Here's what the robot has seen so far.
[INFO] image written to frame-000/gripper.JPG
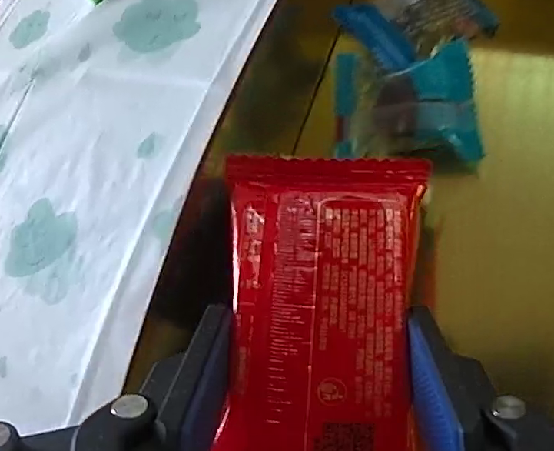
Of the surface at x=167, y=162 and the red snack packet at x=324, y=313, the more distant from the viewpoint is the surface at x=167, y=162.
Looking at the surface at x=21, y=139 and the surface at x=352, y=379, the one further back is the surface at x=21, y=139.
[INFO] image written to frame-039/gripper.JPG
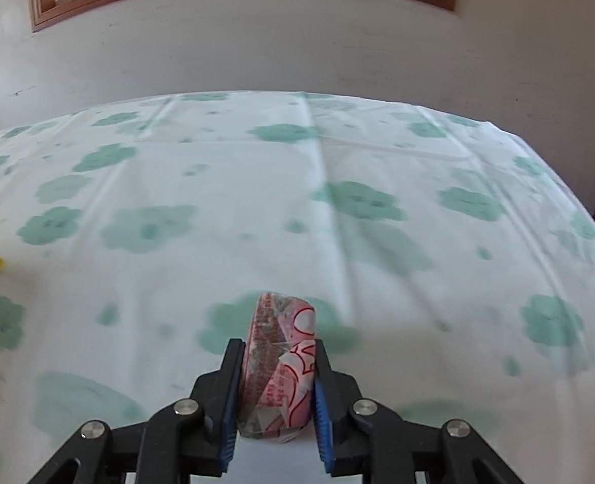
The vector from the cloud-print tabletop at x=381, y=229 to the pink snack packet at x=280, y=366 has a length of 13.4 centimeters.
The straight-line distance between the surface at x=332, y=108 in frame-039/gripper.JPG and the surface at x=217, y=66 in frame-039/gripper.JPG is 77.5 centimeters.
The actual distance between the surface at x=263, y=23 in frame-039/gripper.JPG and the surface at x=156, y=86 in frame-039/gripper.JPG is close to 44.2 centimeters.
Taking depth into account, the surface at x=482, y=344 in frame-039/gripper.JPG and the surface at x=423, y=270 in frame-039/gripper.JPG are 5.7 centimeters apart.
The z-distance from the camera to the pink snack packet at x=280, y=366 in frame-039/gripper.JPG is 9.1 centimeters.
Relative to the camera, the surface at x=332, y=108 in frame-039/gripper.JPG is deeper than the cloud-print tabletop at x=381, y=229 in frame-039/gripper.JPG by 16.1 centimeters.
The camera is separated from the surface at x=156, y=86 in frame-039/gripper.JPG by 94.3 centimeters.
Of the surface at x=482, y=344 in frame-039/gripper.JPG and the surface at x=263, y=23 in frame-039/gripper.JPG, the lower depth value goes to the surface at x=482, y=344 in frame-039/gripper.JPG.
